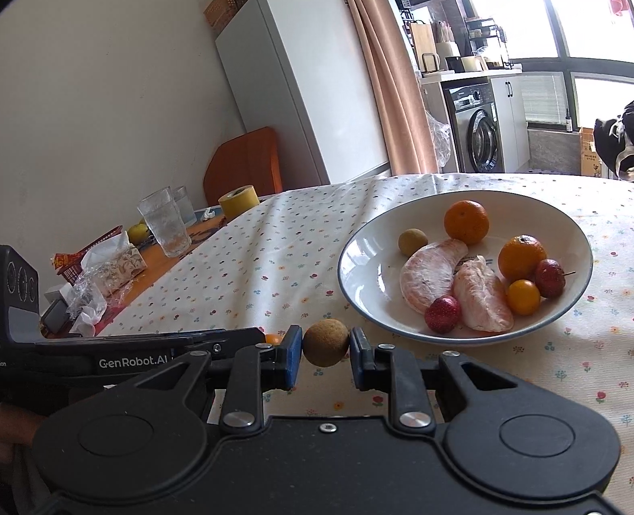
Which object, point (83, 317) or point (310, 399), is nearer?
point (310, 399)

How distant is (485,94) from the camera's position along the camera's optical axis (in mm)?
1492

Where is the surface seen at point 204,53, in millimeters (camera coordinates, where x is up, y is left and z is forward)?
(987, 556, 1135)

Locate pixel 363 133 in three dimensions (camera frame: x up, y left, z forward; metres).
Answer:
(0.487, -0.179, 1.101)

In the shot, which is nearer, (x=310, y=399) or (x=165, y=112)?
(x=310, y=399)

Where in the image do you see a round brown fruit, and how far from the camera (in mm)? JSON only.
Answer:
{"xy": [326, 343], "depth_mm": 120}

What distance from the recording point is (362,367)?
9.2cm

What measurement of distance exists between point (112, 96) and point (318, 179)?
3.339ft

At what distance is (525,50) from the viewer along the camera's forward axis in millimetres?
1606

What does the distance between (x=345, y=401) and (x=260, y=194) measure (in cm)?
106.9

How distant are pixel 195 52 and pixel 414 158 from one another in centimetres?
115.6

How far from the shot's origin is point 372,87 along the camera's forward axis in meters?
1.070

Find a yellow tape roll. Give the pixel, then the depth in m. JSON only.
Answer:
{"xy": [238, 200], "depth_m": 0.580}

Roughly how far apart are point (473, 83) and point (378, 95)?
0.866 m

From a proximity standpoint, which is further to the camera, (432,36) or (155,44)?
(432,36)

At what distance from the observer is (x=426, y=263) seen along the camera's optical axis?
0.744 ft

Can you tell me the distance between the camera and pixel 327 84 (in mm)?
964

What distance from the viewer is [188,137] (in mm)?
1222

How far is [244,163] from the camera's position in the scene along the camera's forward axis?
1.215 m
